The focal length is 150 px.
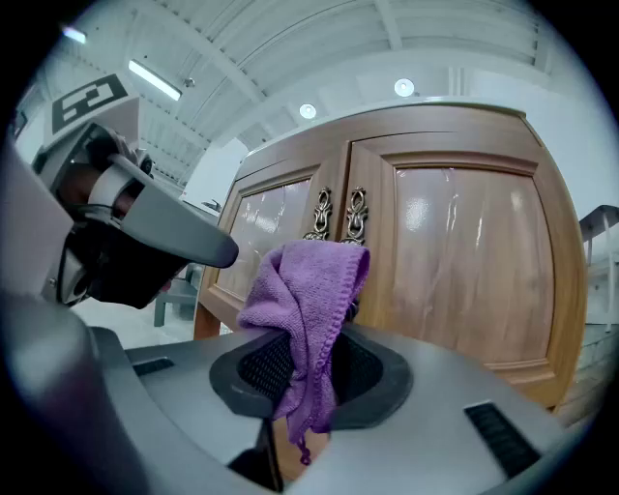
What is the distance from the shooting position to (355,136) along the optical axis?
0.541ft

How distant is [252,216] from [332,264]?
193 millimetres

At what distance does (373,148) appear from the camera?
14.6 cm

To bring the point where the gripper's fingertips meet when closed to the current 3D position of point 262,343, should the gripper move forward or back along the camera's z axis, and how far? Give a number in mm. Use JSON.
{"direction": "back", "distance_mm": 41}

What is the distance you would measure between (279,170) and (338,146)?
0.343 feet

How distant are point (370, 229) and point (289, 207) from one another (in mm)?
116

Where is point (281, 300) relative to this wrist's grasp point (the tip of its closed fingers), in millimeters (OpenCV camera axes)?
(-14, -18, -10)

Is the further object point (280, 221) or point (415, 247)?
point (280, 221)

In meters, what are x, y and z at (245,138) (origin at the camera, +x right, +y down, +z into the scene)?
(-1.962, -3.235, 3.431)

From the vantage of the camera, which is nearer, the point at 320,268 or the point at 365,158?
the point at 320,268

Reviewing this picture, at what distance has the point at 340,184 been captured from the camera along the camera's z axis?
0.503ft

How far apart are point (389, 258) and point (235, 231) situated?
0.833ft

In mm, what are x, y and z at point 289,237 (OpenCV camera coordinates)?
(-28, -15, 178)

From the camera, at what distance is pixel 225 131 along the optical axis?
217.8 cm

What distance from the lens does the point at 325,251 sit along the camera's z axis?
105mm

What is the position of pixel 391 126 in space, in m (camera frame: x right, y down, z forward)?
(0.102, -0.161, 0.143)

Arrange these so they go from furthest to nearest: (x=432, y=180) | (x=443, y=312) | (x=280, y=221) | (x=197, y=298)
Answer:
(x=197, y=298) → (x=280, y=221) → (x=432, y=180) → (x=443, y=312)

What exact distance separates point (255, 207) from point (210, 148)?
374.9 centimetres

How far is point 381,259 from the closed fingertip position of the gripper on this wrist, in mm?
80

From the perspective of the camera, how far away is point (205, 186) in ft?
8.530

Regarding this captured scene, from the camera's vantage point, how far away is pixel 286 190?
0.208m

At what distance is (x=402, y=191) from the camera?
12.5 cm

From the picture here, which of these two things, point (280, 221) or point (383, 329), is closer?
point (383, 329)

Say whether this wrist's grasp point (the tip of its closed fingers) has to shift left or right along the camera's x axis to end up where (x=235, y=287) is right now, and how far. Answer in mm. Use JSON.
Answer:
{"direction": "left", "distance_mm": 114}

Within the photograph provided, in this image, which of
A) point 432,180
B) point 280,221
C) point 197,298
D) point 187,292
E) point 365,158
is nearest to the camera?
point 432,180

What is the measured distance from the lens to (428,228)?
10.6 centimetres

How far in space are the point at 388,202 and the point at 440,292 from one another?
9.1 cm
